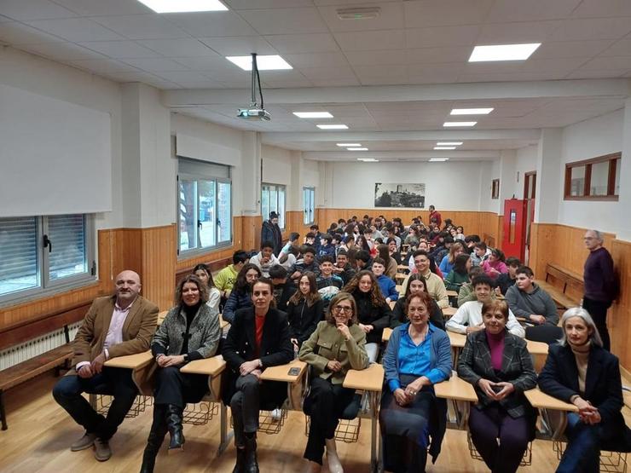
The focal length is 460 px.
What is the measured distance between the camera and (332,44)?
4750mm

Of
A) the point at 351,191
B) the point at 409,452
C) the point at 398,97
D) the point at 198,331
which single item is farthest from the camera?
the point at 351,191

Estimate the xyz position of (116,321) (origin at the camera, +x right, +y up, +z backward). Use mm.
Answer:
(-1742, -746, -4047)

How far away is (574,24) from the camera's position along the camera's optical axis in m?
4.10

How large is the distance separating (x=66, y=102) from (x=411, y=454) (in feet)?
17.8

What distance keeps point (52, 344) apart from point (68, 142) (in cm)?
242

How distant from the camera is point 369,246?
9.41m

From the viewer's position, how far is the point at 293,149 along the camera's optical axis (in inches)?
619

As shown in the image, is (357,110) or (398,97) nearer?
(398,97)

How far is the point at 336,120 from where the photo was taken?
9.38 m

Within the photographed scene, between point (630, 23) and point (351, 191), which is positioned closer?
point (630, 23)

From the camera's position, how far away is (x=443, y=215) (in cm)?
1972

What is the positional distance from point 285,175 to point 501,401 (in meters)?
12.8

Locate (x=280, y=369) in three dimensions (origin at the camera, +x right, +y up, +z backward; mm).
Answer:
(-263, -1014, -3525)

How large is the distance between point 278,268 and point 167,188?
3.14m

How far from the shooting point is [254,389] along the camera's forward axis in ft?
11.4

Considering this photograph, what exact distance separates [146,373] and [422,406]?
2212 mm

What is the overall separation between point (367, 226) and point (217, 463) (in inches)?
380

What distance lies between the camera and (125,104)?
21.6ft

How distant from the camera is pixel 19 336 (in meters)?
4.84

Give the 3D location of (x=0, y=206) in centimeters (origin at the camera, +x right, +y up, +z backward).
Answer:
(-321, 30, -472)

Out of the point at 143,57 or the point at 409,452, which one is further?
the point at 143,57

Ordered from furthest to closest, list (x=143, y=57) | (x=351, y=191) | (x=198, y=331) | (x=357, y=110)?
1. (x=351, y=191)
2. (x=357, y=110)
3. (x=143, y=57)
4. (x=198, y=331)
